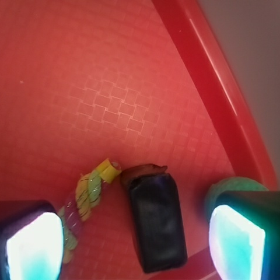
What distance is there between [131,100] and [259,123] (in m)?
0.095

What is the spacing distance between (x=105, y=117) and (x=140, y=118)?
24mm

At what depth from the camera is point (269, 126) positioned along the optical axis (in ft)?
0.472

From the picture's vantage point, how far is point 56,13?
0.389ft

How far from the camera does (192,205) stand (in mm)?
139

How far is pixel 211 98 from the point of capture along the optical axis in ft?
0.449

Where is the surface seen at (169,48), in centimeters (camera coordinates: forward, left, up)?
(13.4, -2.1, 6.4)

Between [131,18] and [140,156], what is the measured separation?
9.4 centimetres

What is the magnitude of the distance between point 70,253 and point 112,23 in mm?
155

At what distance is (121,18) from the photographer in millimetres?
127

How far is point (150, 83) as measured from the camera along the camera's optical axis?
133 mm

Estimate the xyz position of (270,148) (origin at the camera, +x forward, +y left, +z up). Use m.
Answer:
(0.145, -0.099, -0.006)

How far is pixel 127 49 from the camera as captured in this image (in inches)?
5.07

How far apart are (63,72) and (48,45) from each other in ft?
0.066

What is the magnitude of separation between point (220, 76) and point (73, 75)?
0.323 feet

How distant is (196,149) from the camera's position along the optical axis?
139 mm

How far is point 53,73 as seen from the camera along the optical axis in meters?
0.120

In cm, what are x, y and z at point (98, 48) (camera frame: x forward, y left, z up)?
(12.5, 2.7, 6.1)
